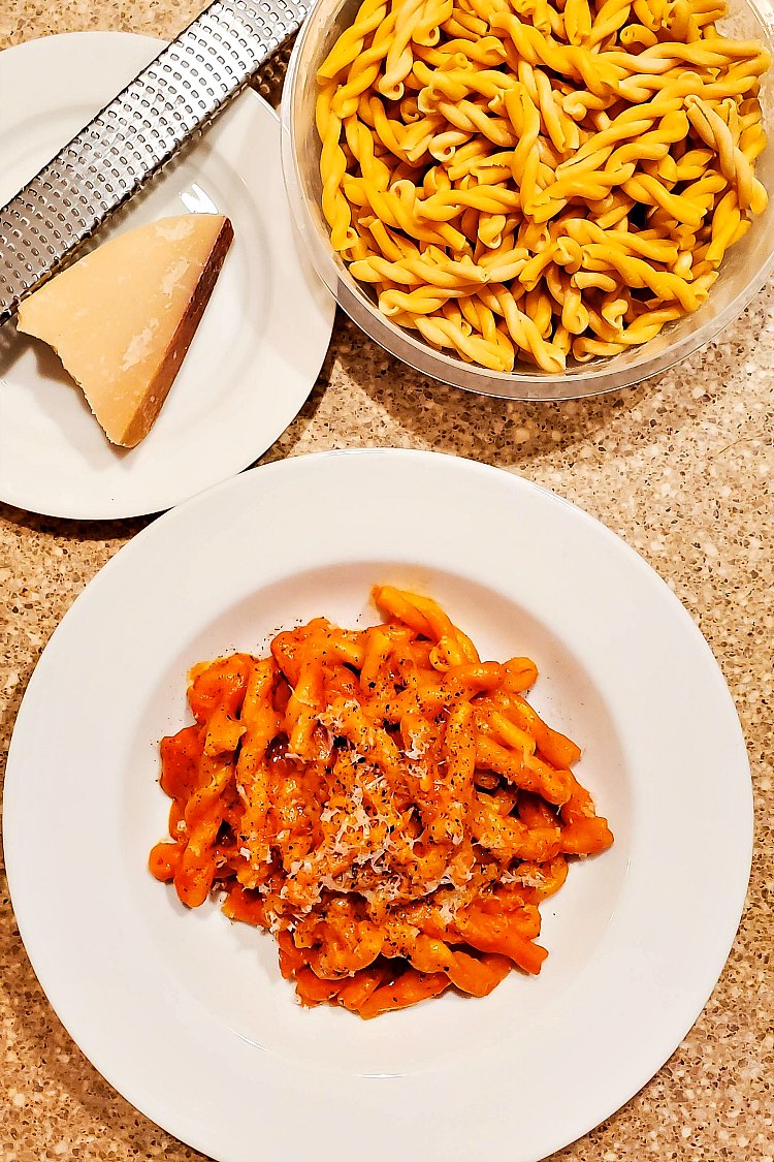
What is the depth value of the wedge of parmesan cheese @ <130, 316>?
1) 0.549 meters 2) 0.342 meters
1
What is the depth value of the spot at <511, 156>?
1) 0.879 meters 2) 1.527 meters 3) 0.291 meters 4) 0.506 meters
4
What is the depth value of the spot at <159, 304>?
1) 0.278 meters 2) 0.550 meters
2
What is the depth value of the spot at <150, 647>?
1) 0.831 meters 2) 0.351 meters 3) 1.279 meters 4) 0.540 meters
4
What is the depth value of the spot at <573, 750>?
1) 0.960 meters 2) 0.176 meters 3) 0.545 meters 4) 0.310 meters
3
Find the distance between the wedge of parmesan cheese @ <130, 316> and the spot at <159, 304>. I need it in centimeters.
1.2 centimeters
